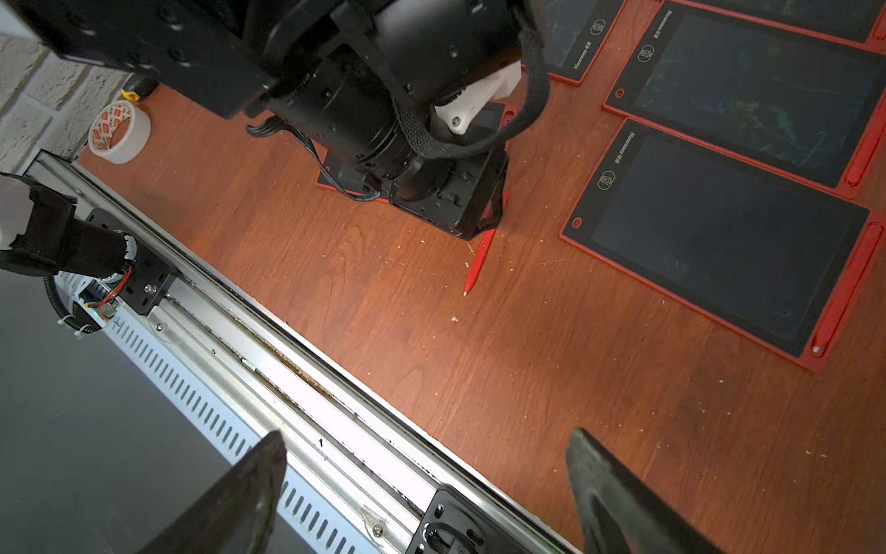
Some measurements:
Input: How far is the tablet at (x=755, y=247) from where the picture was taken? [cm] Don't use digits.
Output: twenty-eight centimetres
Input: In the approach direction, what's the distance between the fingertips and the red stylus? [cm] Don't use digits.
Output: twenty-two centimetres
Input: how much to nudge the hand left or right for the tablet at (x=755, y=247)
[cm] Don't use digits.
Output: right: twenty-nine centimetres
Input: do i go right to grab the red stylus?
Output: yes
